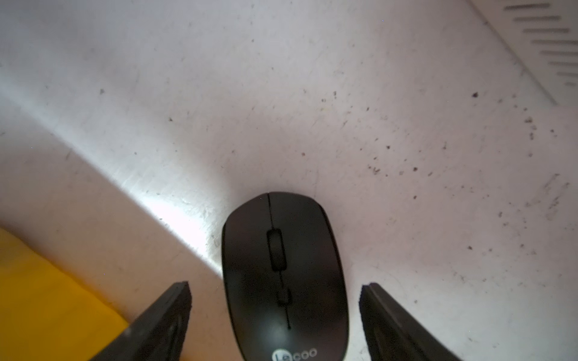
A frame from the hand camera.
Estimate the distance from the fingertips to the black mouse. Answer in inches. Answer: Straight-line range from the fingertips to the black mouse: 0.5 in.
